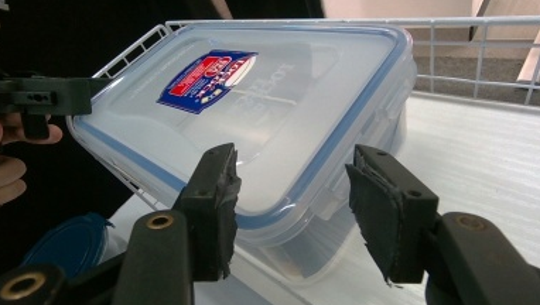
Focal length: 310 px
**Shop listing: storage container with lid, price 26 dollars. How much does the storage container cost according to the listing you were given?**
26 dollars

**From where this photo was taken, how far away is point 512,143, in meters? Use a full sentence.**
The range from the camera to point 512,143 is 0.377 m.

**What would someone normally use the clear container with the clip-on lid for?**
Storing food

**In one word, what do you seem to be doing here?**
Grasping

**For this image, determine the depth of the blue lid at pixel 67,249. (Unit: meters) Use a full sentence.**
The blue lid at pixel 67,249 appears at a camera distance of 0.443 m.

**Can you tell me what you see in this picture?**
Dark gripper jaws are at the edge of a clear plastic container with a blue-rimmed lid and a red and blue label, beside white wire racking and a white surface.

